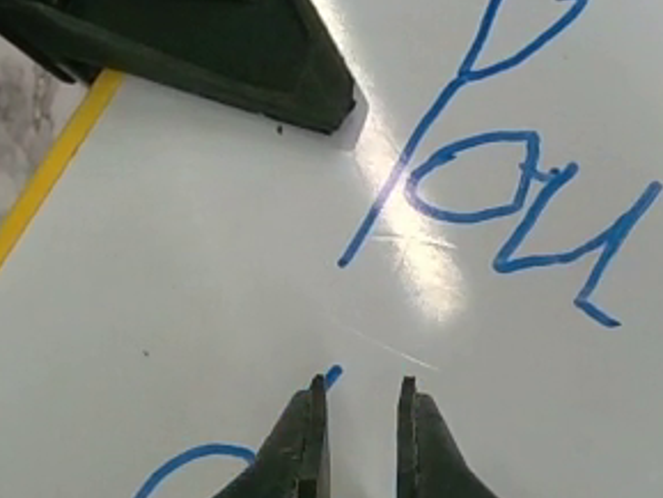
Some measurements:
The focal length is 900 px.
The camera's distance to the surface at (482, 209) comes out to 199 mm.
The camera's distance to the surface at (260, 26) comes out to 209 mm.
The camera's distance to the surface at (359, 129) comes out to 209 mm.
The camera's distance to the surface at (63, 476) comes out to 208 mm.
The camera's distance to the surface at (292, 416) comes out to 137 mm.
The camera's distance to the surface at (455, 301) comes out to 196 mm.
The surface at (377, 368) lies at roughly 197 mm from the camera.
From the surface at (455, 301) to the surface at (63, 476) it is 98 mm.
